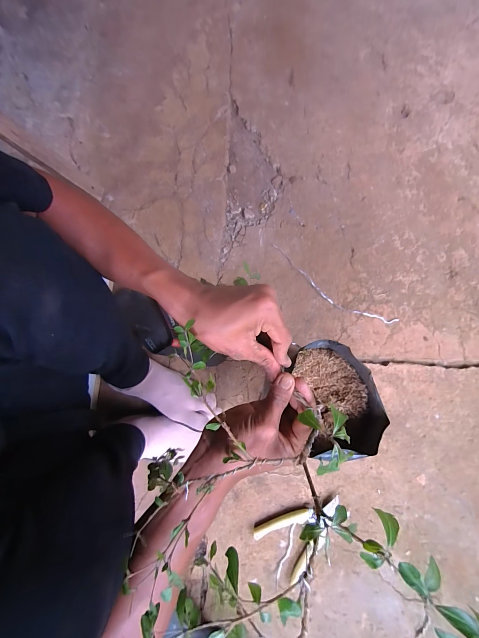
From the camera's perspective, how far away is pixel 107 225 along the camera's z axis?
26.3cm

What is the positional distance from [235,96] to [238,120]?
3.28 inches

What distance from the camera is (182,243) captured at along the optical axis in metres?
0.593

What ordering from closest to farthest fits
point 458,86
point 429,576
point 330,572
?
point 429,576 → point 330,572 → point 458,86

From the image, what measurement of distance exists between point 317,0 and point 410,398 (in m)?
1.110

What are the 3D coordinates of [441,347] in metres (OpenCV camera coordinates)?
(0.428, 0.061, 0.548)

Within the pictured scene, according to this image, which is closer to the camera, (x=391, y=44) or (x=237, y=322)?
(x=237, y=322)

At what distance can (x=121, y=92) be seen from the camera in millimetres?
727

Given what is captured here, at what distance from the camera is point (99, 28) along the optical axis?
30.01 inches

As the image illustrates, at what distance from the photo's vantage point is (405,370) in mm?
528

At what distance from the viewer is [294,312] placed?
55.7 centimetres

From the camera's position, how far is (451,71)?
73.4 cm

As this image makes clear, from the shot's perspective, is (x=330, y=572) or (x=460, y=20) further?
(x=460, y=20)

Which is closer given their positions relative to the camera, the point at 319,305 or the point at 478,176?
the point at 319,305

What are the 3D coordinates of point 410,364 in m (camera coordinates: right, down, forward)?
(0.352, 0.094, 0.534)

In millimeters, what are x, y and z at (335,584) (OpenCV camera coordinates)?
(167, 465, 454)

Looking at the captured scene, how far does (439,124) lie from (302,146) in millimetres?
376

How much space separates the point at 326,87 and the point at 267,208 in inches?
15.45

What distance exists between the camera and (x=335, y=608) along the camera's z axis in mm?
444

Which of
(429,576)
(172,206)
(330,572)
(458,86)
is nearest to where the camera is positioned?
(429,576)

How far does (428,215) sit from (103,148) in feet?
2.696

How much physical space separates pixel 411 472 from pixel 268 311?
1.635 ft

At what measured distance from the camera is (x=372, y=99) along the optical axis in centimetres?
69.6
